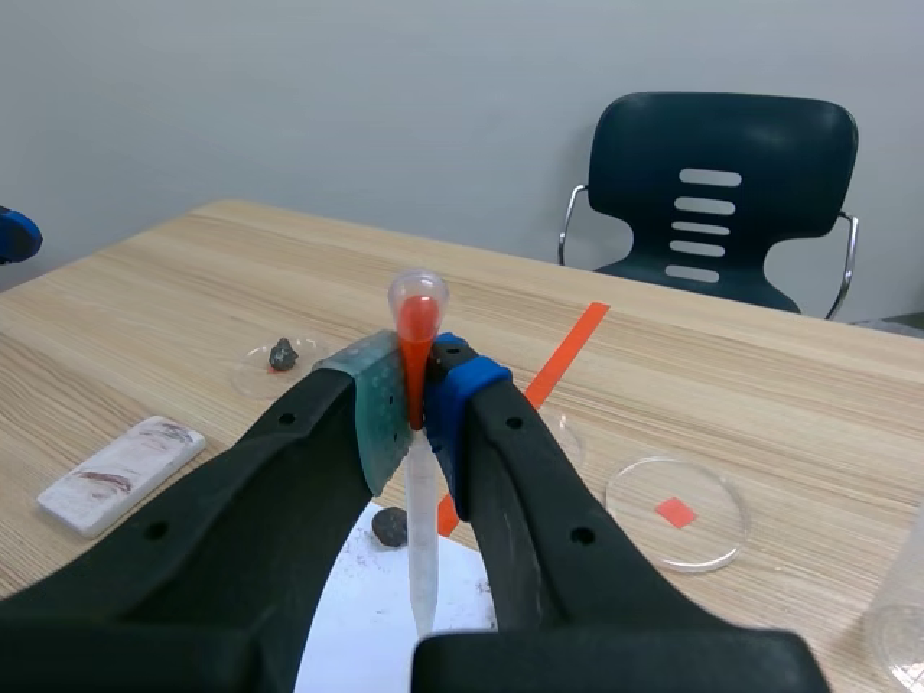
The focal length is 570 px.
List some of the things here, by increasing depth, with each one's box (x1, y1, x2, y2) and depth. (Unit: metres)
- white sheet of paper: [295, 504, 495, 693], 0.319 m
- dark gray rock: [371, 507, 407, 547], 0.361 m
- clear petri dish: [606, 456, 751, 573], 0.373 m
- clear petri dish: [537, 404, 585, 472], 0.451 m
- red tape strip: [437, 302, 609, 537], 0.496 m
- dark gray rock: [269, 338, 299, 371], 0.528 m
- clear petri dish: [232, 335, 331, 400], 0.528 m
- dark green chair: [559, 92, 859, 319], 1.062 m

